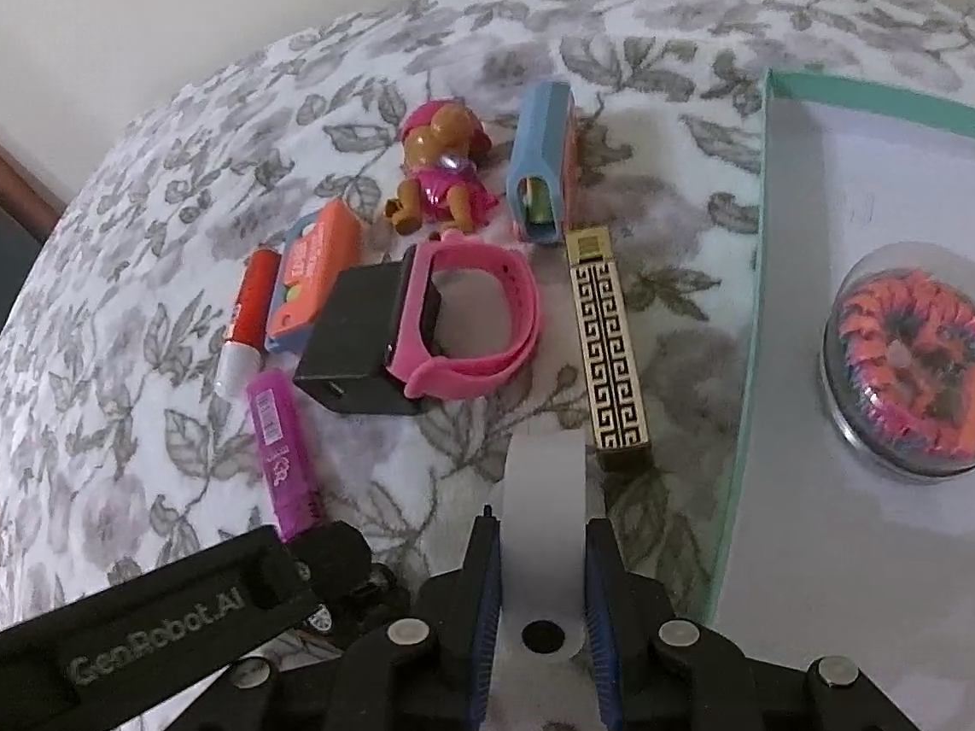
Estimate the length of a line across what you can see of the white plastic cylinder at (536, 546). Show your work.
True size ≈ 1.7 cm
Edges: (500, 546), (583, 546)
Apparent size = 583 - 500 = 83 px
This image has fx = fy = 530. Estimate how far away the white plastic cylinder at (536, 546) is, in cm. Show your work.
Distance = focal length * true size / apparent size = 530 * 1.7 / 83 = 10.9 cm
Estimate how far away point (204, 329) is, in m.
0.25
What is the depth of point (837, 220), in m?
0.17
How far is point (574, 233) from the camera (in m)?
0.17
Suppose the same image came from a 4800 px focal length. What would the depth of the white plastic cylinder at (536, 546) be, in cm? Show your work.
Distance = focal length * true size / apparent size = 4800 * 1.7 / 83 = 98.3 cm
